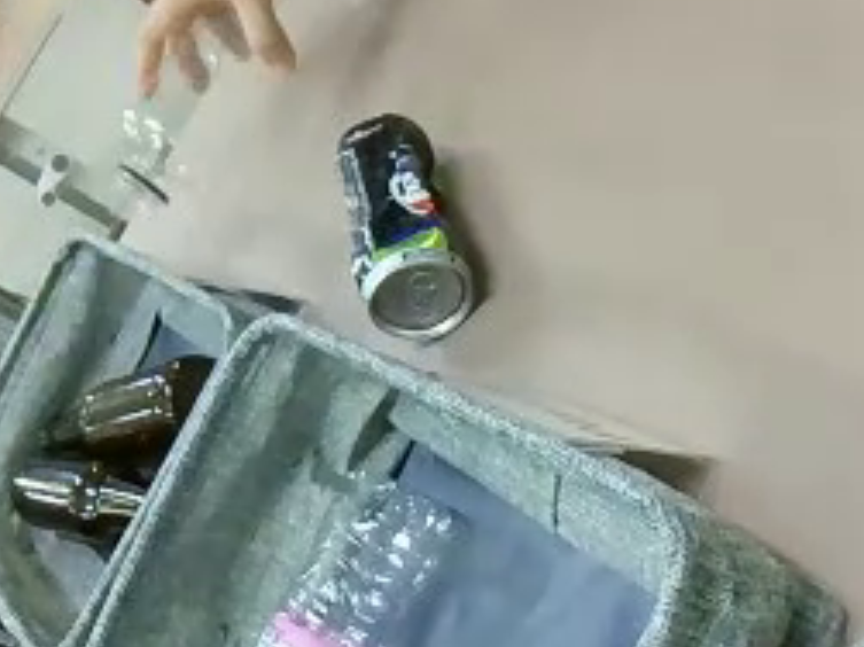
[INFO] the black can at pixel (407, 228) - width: 2.0 inches.
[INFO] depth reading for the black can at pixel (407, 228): 25.0 inches.
